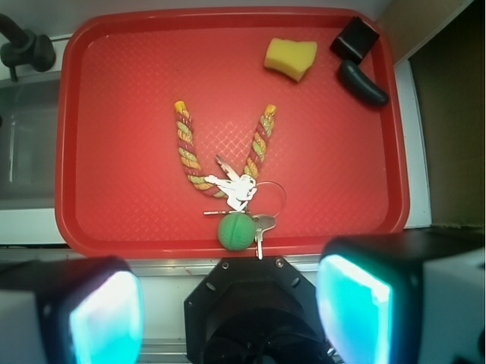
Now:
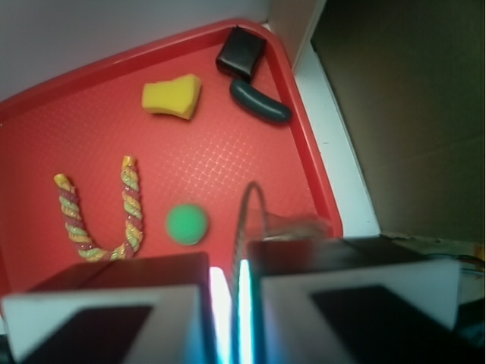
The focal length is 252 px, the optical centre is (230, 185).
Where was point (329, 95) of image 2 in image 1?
[412, 97]
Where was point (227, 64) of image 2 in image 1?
[344, 45]
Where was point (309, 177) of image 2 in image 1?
[388, 158]
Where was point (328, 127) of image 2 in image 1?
[407, 123]
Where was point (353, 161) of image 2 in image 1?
[421, 156]
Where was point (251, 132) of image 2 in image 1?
[347, 108]
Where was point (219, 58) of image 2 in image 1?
[338, 37]
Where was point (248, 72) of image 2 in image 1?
[360, 57]
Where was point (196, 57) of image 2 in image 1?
[312, 33]
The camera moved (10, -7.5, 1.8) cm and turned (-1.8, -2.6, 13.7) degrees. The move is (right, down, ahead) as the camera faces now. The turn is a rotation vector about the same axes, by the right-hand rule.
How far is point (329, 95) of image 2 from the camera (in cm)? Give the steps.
In image 1: (412, 97)
Lens distortion: too large to triangulate
Estimated depth ≈ 26.3 cm
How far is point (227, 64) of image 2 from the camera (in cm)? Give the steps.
In image 1: (344, 45)
Lens distortion: too large to triangulate
Estimated depth ≈ 23.6 cm
